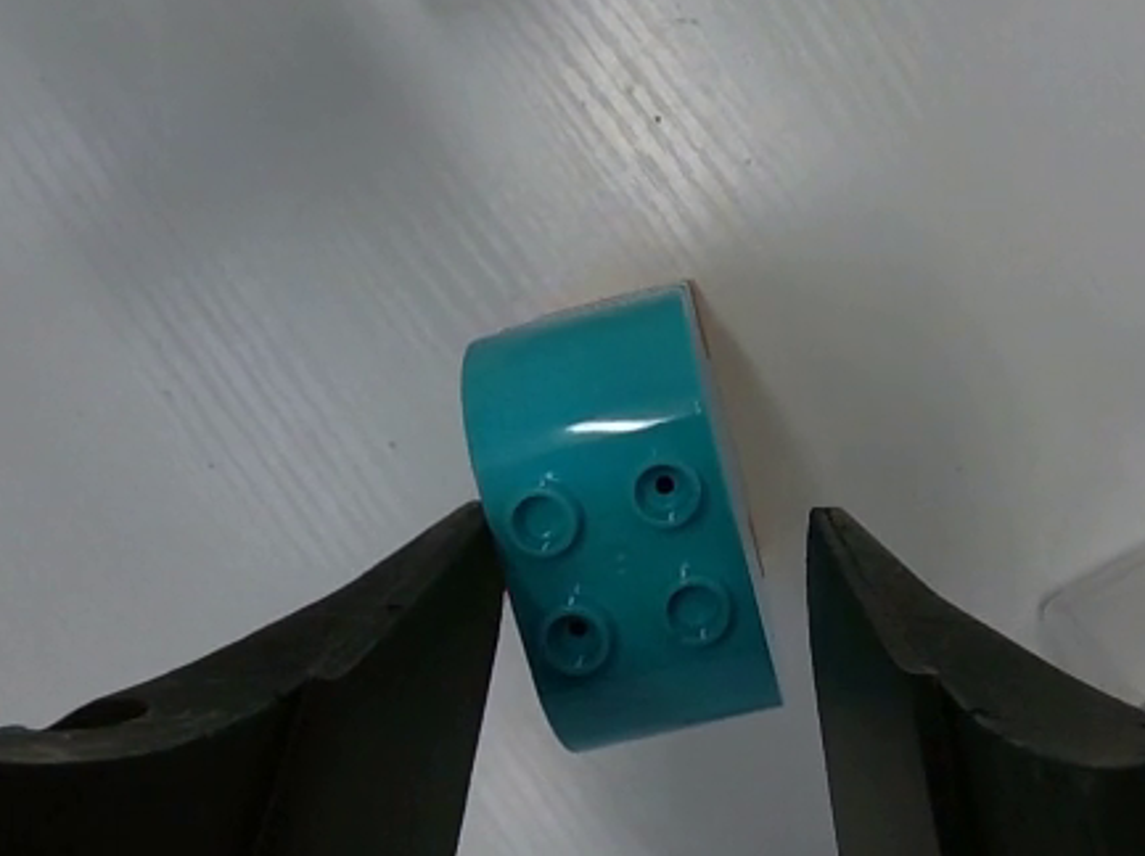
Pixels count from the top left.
The small teal brick — depth in centimeters?
13.3 centimeters.
In this image, is the small teal brick narrower than 2 centimeters? Write 1 for yes and 0 for no.
0
What's the end-to-end length of the small teal brick in centimeters?
5.9 centimeters.
